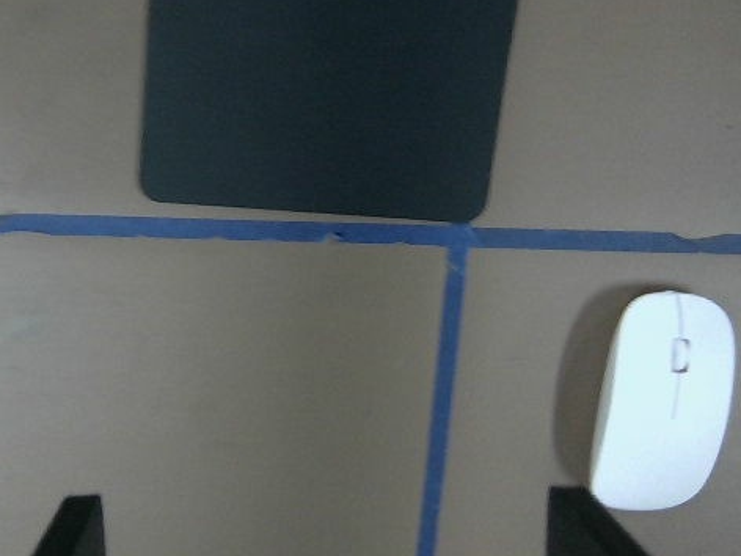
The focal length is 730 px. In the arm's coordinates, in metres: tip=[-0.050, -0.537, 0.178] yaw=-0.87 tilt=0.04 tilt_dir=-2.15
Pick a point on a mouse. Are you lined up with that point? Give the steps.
Mouse: at (669, 368)
Spot straight below the gripper: (288, 303)
Error right in the picture ≈ 0.173 m
Error up in the picture ≈ -0.028 m
Picture right, in the arm's axes = (cos(yaw), sin(yaw)) = (cos(-0.87), sin(-0.87)) = (0.645, -0.764)
Picture up, in the arm's axes = (-sin(yaw), cos(yaw)) = (0.764, 0.645)
Move = error right × picture right + error up × picture up = 0.173 × (0.645, -0.764) + (-0.028) × (0.764, 0.645) = (0.090, -0.150) m
Goal = tip + move = (-0.050, -0.537) + (0.090, -0.150) = (0.040, -0.687) m
Distance to move = √(0.090² + (-0.150)²) = 0.175 m
Lined up (within 0.02 m)? 0.175 ≥ 0.02, so no
